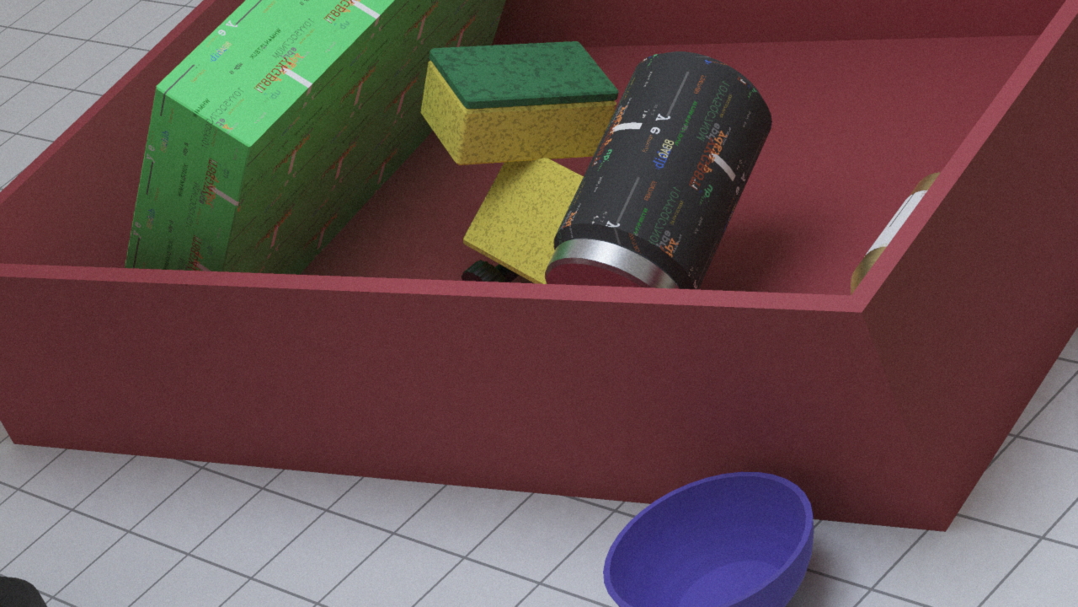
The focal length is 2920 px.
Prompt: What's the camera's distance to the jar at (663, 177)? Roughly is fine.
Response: roughly 1.4 metres

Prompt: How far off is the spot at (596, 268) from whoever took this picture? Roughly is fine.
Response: roughly 1.4 metres

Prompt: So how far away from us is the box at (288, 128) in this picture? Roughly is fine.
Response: roughly 1.5 metres

